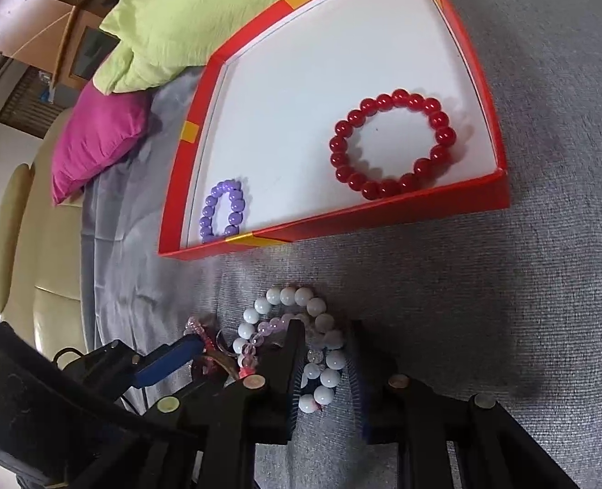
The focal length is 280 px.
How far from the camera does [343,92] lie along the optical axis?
0.158 meters

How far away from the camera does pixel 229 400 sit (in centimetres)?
7.0

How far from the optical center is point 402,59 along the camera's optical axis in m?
0.133

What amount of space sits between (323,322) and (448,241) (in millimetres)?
67

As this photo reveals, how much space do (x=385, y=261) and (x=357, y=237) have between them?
1.9 cm

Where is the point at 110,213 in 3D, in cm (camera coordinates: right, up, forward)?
(-44.8, 7.5, 55.3)

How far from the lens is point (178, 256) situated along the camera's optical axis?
229 mm

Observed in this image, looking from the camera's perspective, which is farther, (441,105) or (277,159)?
(277,159)

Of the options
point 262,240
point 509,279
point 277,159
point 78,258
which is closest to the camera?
point 509,279

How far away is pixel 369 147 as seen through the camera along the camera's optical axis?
13.4 centimetres

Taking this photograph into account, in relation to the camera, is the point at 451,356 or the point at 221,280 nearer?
the point at 451,356

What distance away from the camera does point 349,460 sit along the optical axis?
10.6cm

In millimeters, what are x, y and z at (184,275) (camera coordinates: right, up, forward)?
(-108, -28, 245)

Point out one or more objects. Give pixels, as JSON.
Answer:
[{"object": "white bead bracelet", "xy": [332, 360]}, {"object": "purple bracelet", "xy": [223, 215]}, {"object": "red bracelet", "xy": [391, 143]}]

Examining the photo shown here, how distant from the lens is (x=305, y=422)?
0.127 m

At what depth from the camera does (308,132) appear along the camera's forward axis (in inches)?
6.63

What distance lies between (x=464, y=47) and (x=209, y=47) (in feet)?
1.104

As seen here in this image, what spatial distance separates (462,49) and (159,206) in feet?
1.183
